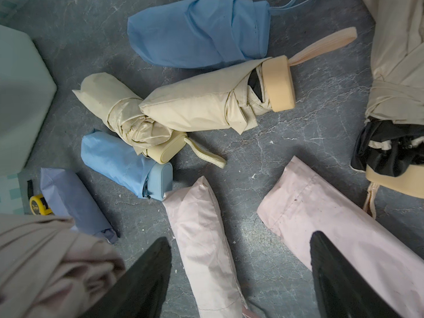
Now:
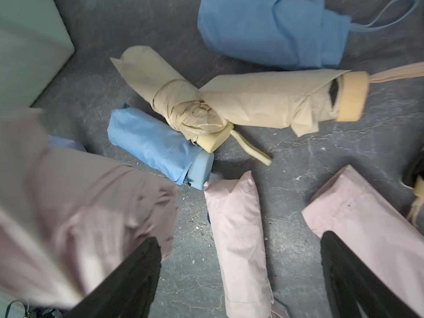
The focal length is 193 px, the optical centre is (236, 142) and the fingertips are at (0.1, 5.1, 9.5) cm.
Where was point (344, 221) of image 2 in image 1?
[293, 218]
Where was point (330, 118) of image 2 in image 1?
[268, 110]
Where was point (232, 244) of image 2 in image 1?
[192, 251]
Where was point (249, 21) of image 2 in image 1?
[169, 29]
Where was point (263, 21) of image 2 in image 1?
[183, 26]
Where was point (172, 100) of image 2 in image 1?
[120, 119]
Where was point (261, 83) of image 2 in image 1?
[189, 88]
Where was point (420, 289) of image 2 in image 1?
[384, 284]
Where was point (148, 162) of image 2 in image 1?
[115, 180]
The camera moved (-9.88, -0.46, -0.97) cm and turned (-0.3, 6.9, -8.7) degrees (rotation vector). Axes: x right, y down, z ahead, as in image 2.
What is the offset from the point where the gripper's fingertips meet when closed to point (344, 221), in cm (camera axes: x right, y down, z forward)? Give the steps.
Match in image 1: (293, 218)
Lens distortion: small
With the camera's turn undone = (293, 218) rotated by (0.3, -6.9, 8.7) degrees = (257, 221)
Shift in x = 257 - 344 = -87 px
Pixels from centre = 257 - 236 = 21 px
Depth = (focal length * move right - pixels from centre * move ahead) / shift = (193 * (-9.88) - 21 * (-0.97)) / (-87) = (-1906.84 - (-20.37)) / (-87) = -1886.47 / (-87) = 21.7 cm
Right of the camera: about 12.1 cm
Down from the camera: about 8.3 cm
From the fingertips = (right, down, depth) - fingertips = (12.1, 8.3, 21.7) - (0.1, 5.1, 9.5) = (12.0, 3.2, 12.2) cm
Between the fingers? no
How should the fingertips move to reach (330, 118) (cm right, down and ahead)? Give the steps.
Match in image 1: (268, 110)
Lens distortion: small
With the camera's turn undone = (268, 110) rotated by (0.3, -6.9, 8.7) degrees = (249, 113)
Shift in x = 249 - 330 = -81 px
Pixels from centre = 249 - 236 = 13 px
Depth = (focal length * move right - pixels from centre * move ahead) / shift = (193 * (-9.88) - 13 * (-0.97)) / (-81) = (-1906.84 - (-12.61)) / (-81) = -1894.23 / (-81) = 23.4 cm
Right of the camera: about 11.5 cm
Down from the camera: about -2.7 cm
From the fingertips = (right, down, depth) - fingertips = (11.5, -2.7, 23.4) - (0.1, 5.1, 9.5) = (11.4, -7.8, 13.9) cm
Between the fingers? no
